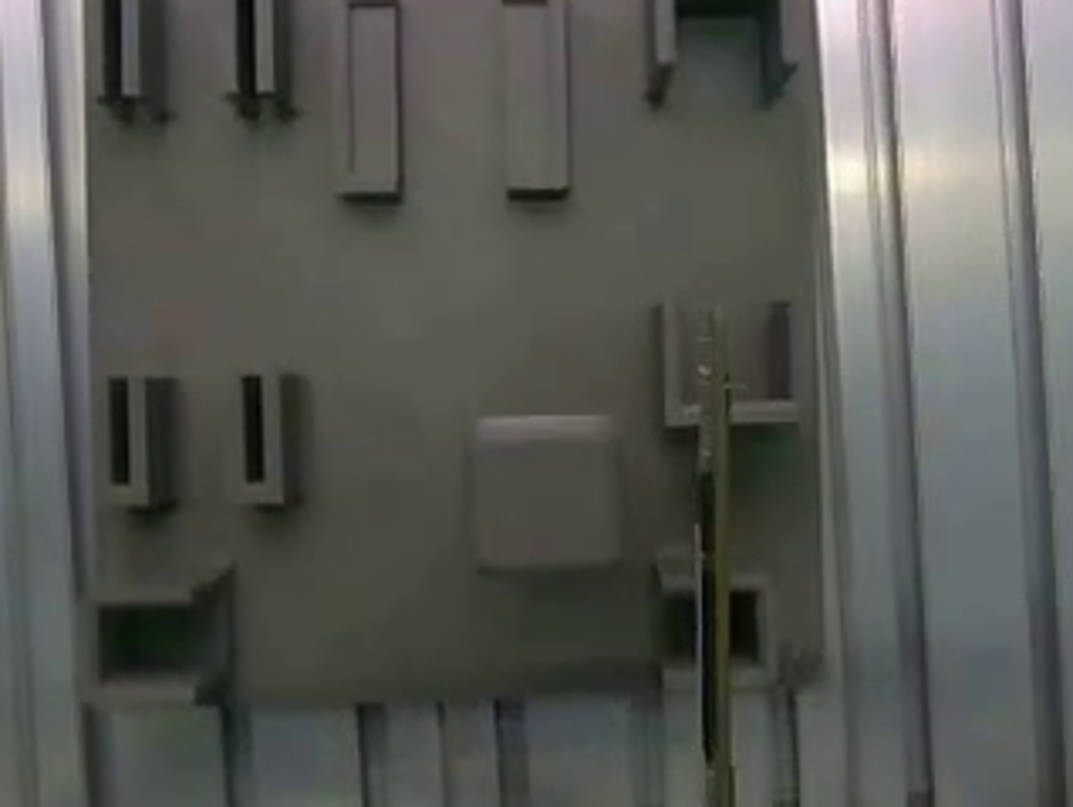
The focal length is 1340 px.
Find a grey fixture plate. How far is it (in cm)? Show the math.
Pixel: (430, 194)
Opposite edges: (94, 322), (812, 318)
Span in the image = √((812 - 94)² + (322 - 318)²) = 718 px
True span ≈ 20.2 cm
Depth = focal length · true span / span in the image = 1340 · 20.2 / 718 = 37.7 cm
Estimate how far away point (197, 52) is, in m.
0.379
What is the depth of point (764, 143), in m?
0.386
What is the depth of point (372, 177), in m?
0.372
